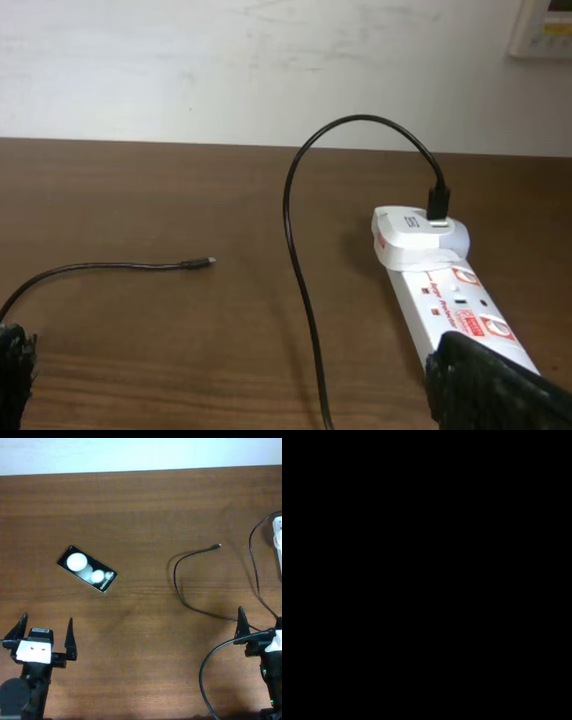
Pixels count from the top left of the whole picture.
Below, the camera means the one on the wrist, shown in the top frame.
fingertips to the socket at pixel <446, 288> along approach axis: 19 cm
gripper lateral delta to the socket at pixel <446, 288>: Right: 16 cm
